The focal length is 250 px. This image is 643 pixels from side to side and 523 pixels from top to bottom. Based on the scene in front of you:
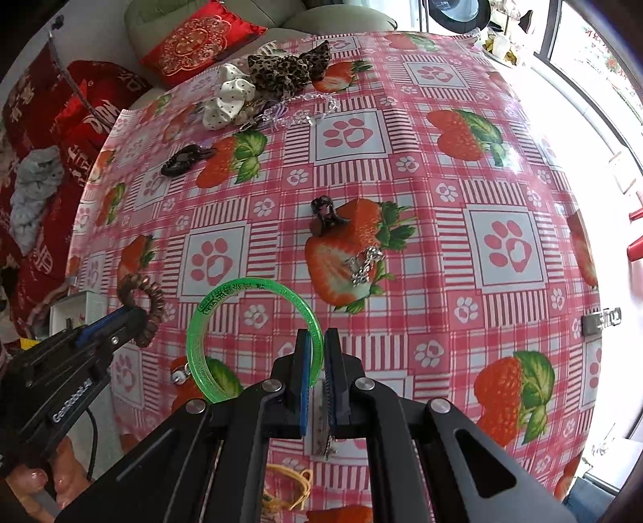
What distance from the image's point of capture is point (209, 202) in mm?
229

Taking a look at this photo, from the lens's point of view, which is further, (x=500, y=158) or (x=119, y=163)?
(x=119, y=163)

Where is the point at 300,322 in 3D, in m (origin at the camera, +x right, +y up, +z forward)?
(-0.010, -0.034, 0.178)

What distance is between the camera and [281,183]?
0.213 m

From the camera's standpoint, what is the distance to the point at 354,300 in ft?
0.562

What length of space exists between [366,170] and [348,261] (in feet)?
0.274

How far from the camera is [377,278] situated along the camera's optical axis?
17.2cm

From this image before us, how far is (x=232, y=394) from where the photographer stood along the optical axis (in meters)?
0.175

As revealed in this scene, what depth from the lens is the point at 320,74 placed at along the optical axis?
0.238m

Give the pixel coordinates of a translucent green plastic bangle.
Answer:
(225, 309)

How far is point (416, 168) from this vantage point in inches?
7.25

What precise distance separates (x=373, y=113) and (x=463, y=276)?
183mm

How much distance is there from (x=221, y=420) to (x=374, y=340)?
0.122 m

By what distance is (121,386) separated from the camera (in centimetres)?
20.5

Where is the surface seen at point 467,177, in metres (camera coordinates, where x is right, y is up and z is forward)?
(0.132, 0.085, 0.173)

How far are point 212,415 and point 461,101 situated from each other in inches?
13.36

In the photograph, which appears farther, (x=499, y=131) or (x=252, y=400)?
(x=499, y=131)

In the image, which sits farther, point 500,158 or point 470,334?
point 500,158
